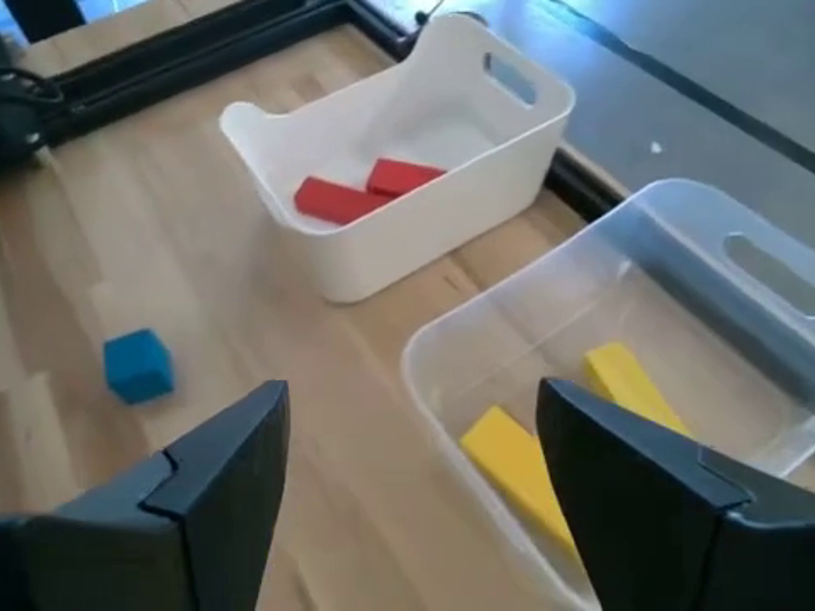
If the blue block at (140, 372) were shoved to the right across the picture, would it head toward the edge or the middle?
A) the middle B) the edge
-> A) the middle
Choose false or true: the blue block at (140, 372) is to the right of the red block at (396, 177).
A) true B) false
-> B) false
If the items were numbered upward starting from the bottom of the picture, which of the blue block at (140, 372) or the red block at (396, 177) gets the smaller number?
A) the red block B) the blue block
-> B) the blue block
